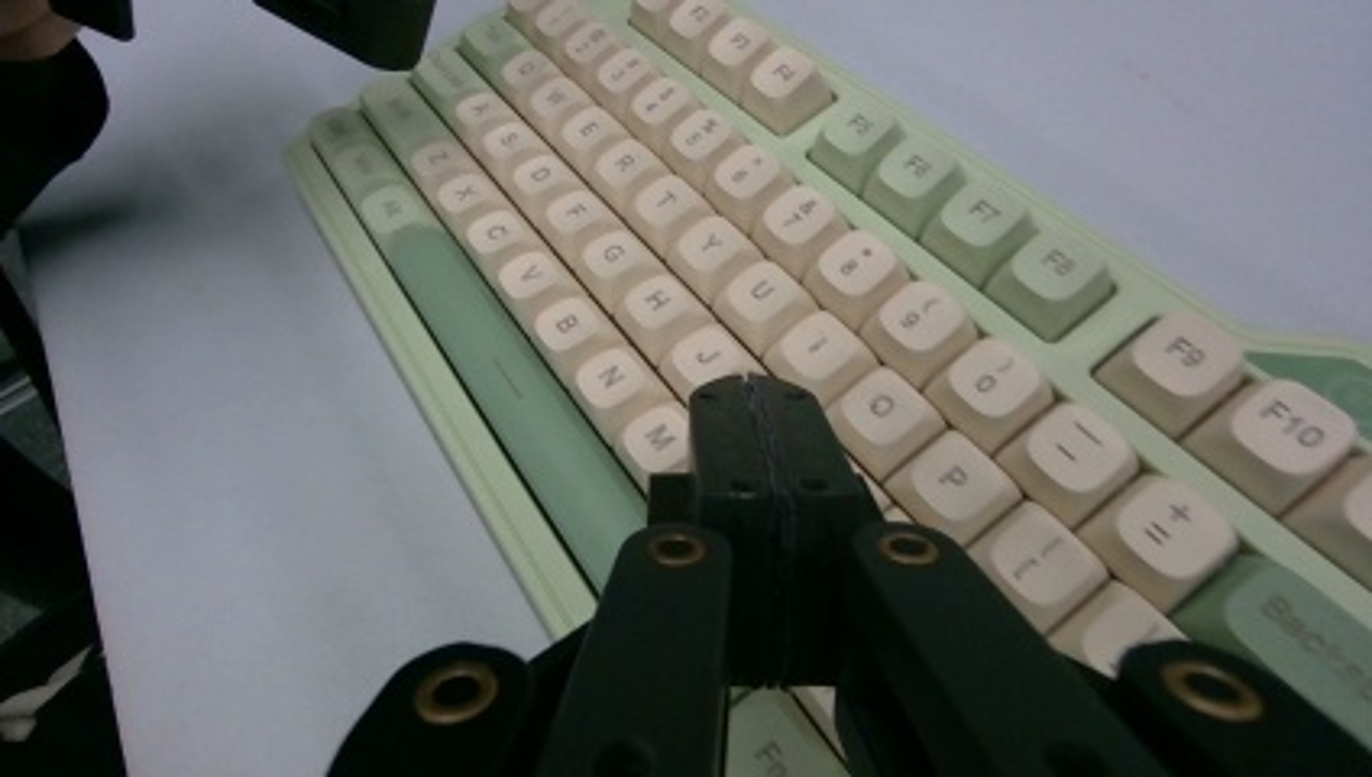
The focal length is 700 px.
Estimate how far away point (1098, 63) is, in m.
0.218
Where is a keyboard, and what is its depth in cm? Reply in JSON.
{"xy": [635, 212], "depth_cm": 17.9}
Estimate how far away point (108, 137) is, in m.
0.281
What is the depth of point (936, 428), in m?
0.136
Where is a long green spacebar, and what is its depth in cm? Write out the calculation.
Location: (587, 493)
Edge pixels: (486, 419), (551, 376)
Apparent size = sqrt((551 - 486)^2 + (419 - 376)^2) = 78 px
Real size ≈ 1.7 cm
Distance from the camera = focal length * real size / apparent size = 700 * 1.7 / 78 = 15.3 cm
